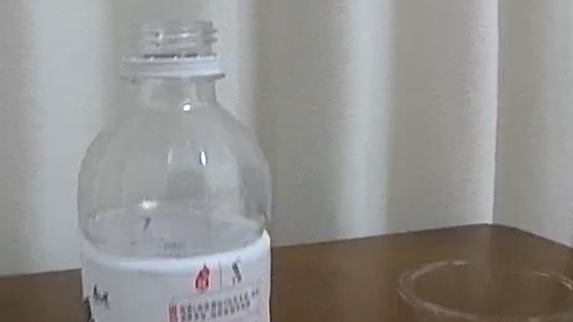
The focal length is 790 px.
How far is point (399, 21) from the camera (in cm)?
69.5
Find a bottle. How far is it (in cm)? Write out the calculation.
Pixel: (176, 187)
Opposite edges: (84, 303), (268, 303)
Size in pixels = 268 − 84 = 184 px
Real size ≈ 5.5 cm
Distance from the camera = focal length × real size ÷ size in pixels = 790 × 5.5 ÷ 184 = 23.6 cm
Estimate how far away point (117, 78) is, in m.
0.629
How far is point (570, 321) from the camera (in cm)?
25.8
